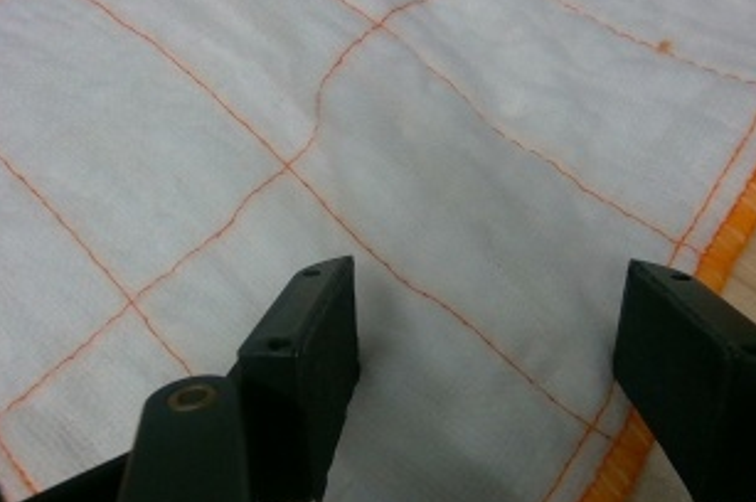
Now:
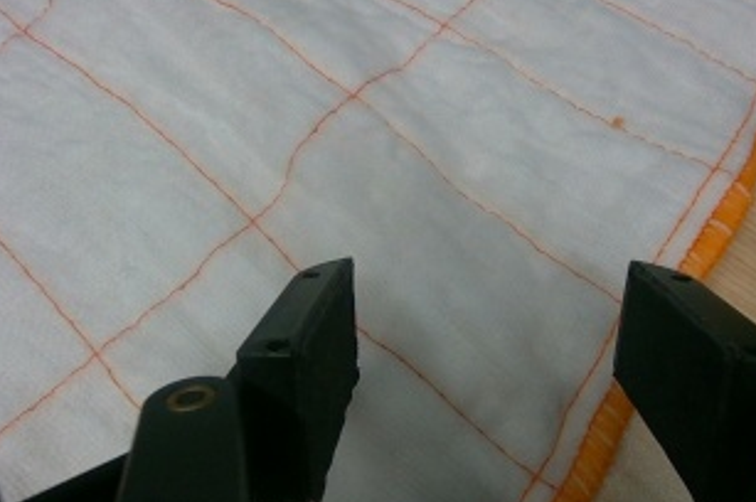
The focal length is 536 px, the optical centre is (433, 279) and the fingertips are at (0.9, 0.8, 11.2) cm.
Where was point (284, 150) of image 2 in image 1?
[312, 86]
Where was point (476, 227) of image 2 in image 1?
[516, 166]
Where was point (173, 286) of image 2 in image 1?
[208, 234]
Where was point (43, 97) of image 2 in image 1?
[66, 37]
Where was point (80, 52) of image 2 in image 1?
out of view
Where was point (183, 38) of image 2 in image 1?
out of view
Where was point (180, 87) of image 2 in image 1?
[203, 22]
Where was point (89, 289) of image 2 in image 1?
[123, 236]
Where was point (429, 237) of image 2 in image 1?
[468, 175]
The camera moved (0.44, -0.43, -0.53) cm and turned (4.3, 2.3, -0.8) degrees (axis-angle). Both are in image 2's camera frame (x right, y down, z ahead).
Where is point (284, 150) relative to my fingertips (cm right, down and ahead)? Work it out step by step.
Match in image 1: (312, 86)
Lens distortion: small
Without the rotation = (312, 86) rotated by (-4.3, -2.3, 0.8) degrees = (295, 127)
Disparity in y = 127 − 150 = -23 px
Pixels from centre = 127 − 279 = -152 px
Depth = (focal length × move down − pixels from centre × move ahead) / disparity = (536 × (-0.43) − (-152) × (-0.53)) / (-23) = (-230.48 − 80.56) / (-23) = -311.04 / (-23) = 13.5 cm
Right of the camera = (x − centre x) × depth / focal length = (284 − 433) × 13.5 / 536 = -3.8 cm
Down from the camera = (y − centre y) × depth / focal length = (150 − 279) × 13.5 / 536 = -3.2 cm
Offset = (right, down, depth) − fingertips = (-3.8, -3.2, 13.5) − (0.9, 0.8, 11.2) = (-4.7, -4.0, 2.3) cm
Would closing now pinch that exact spot? no
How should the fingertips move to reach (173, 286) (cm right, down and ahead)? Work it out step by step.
Match in image 1: (208, 234)
Lens distortion: small, but the parallax is too slight for a reliable depth
Depth ≈ 12.5 cm
Right of the camera = (x − centre x) × depth / focal length = (173 − 433) × 12.5 / 536 = -6.1 cm
Down from the camera = (y − centre y) × depth / focal length = (286 − 279) × 12.5 / 536 = 0.2 cm
Offset = (right, down, depth) − fingertips = (-6.1, 0.2, 12.5) − (0.9, 0.8, 11.2) = (-7.0, -0.6, 1.3) cm
Would closing now pinch that exact spot? no
